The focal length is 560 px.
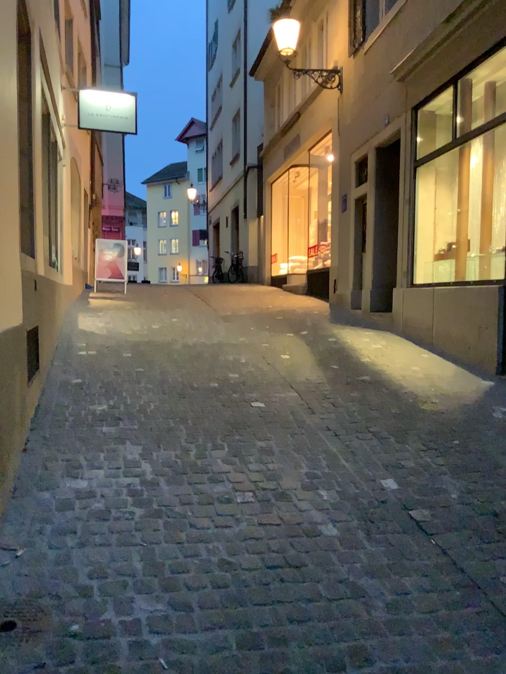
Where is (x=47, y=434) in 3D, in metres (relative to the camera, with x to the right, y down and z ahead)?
(-1.24, 0.63, 3.37)

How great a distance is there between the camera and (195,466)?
10.0 ft

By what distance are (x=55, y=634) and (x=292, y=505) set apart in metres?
1.25

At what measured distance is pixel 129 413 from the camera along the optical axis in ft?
12.6

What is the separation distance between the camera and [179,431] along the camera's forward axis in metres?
3.55

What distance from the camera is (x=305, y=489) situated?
9.42 ft

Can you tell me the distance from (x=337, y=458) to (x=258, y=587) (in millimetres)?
1353

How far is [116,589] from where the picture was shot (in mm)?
1984

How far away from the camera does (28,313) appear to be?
11.5 ft

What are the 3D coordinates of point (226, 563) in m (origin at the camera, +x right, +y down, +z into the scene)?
(-0.10, 0.92, 2.19)

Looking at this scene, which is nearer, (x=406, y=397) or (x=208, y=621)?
(x=208, y=621)

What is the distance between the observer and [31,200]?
10.9ft

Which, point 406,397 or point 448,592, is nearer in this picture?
point 448,592

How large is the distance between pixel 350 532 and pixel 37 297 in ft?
7.92

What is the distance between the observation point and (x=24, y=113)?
9.63 ft

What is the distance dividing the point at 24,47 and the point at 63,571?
2.46 meters

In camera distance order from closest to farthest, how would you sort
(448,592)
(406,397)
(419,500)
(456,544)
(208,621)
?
(208,621) < (448,592) < (456,544) < (419,500) < (406,397)

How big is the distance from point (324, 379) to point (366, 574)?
2812 millimetres

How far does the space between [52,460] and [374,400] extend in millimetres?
2478

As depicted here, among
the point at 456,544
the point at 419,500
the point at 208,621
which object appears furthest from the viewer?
the point at 419,500

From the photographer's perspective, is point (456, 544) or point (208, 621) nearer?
point (208, 621)

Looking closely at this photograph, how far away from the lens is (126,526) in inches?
94.9

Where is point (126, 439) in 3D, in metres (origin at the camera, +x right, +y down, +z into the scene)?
(-0.76, 0.67, 3.38)
